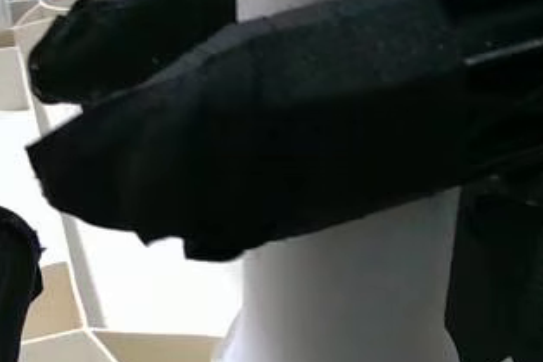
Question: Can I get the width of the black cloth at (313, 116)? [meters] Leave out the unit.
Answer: 0.021

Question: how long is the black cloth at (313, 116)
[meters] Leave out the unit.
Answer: 0.041

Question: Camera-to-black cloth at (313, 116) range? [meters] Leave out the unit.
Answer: 0.062

